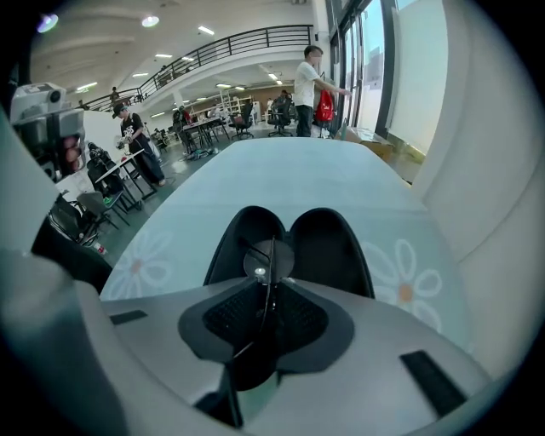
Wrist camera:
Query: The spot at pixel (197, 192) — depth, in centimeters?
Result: 26.7 cm.
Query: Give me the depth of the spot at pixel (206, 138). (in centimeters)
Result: 300.1 cm.
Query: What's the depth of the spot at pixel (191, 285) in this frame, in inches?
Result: 4.9 in.
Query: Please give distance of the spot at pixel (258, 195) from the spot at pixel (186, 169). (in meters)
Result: 2.656 m.
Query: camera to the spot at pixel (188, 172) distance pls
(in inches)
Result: 79.7 in.
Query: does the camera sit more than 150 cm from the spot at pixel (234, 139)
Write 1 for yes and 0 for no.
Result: 1
